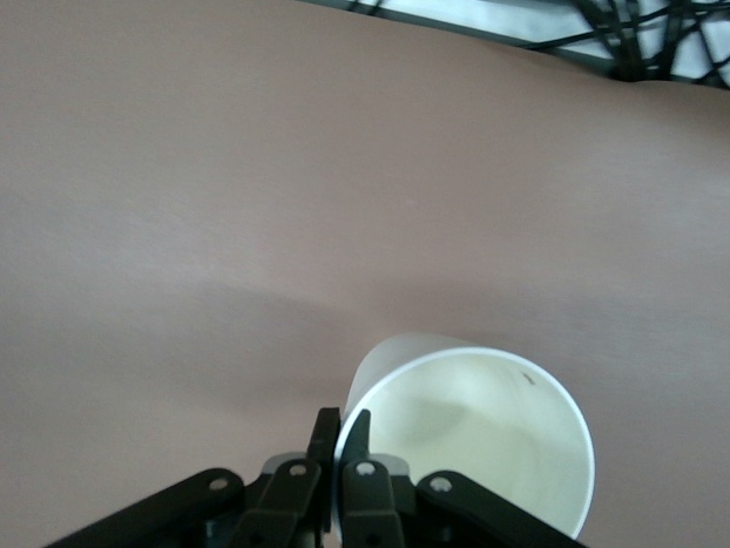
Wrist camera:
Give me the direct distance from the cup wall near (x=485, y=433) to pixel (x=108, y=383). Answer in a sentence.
The direct distance between the cup wall near (x=485, y=433) and pixel (x=108, y=383) works out to 230 mm.
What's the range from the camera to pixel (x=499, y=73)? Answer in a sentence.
Pixel (x=499, y=73) sits 297 mm from the camera.
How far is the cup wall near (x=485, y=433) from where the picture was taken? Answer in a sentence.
The scene depth at the cup wall near (x=485, y=433) is 187 mm.
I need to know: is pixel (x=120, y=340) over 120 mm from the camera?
yes
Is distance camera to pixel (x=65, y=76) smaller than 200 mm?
no
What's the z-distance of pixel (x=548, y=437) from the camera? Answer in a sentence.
Along the camera's viewing axis, pixel (x=548, y=437) is 156 mm out.
